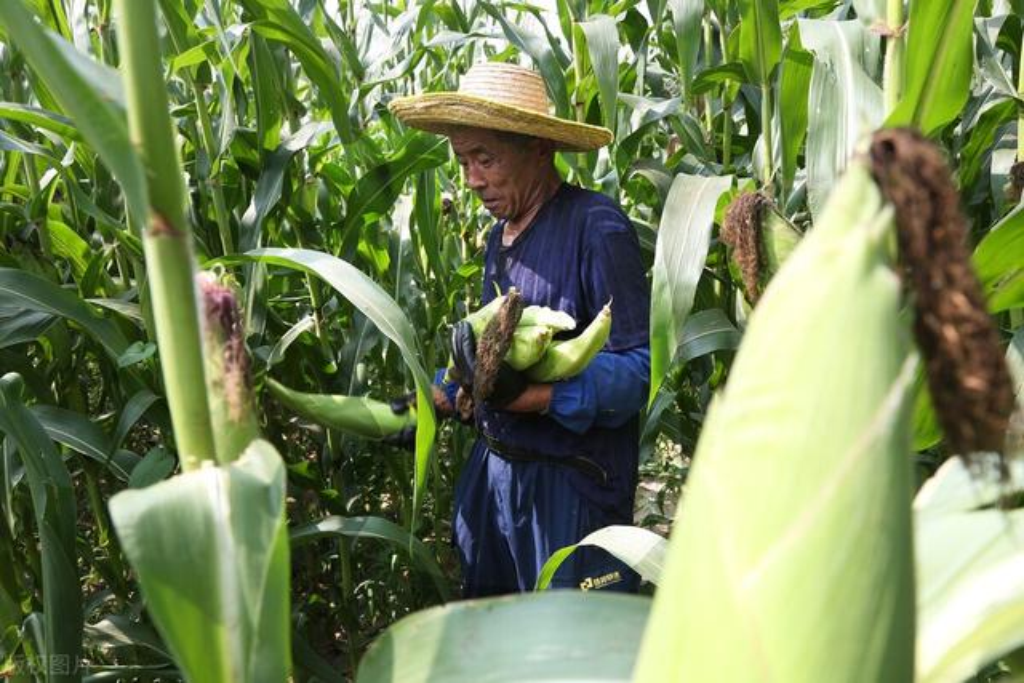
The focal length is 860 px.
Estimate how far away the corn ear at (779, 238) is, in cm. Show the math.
Edge pixels: (768, 207), (773, 275)
True span ≈ 7.2 cm
Apparent span = sqrt((773 - 768)^2 + (275 - 207)^2) = 68 px
Distance from the camera = focal length * true span / apparent span = 860 * 7.2 / 68 = 91.1 cm
